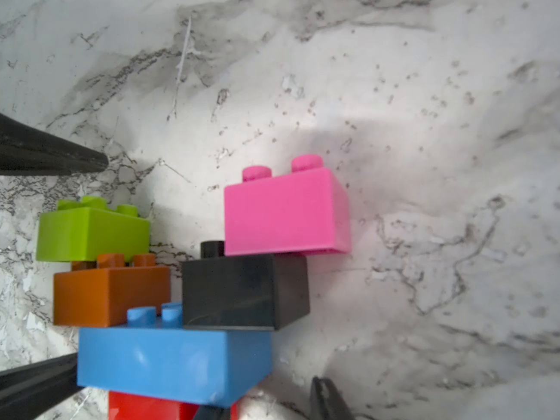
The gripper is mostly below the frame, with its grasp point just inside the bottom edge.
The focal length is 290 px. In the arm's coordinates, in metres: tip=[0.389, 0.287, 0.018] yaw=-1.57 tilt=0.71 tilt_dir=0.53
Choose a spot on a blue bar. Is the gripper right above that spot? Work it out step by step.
Blue bar: at (171, 363)
Where the gripper would land: (277, 389)
Gap right in the picture ≈ -0.020 m
Gap up in the picture ≈ 0.014 m
Picture right, in the arm's axes = (cos(yaw), sin(yaw)) = (cos(-1.57), sin(-1.57)) = (0.001, -1.000)
Picture up, in the arm's axes = (-sin(yaw), cos(yaw)) = (1.000, 0.001)
Move = gap right × picture right + gap up × picture up = -0.020 × (0.001, -1.000) + 0.014 × (1.000, 0.001) = (0.014, 0.020) m
New position = tip + move = (0.389, 0.287) + (0.014, 0.020) = (0.403, 0.307) m
Length of the move = √(0.014² + 0.020²) = 0.024 m
Lined up (within 0.02 m)? 0.024 ≥ 0.02, so no
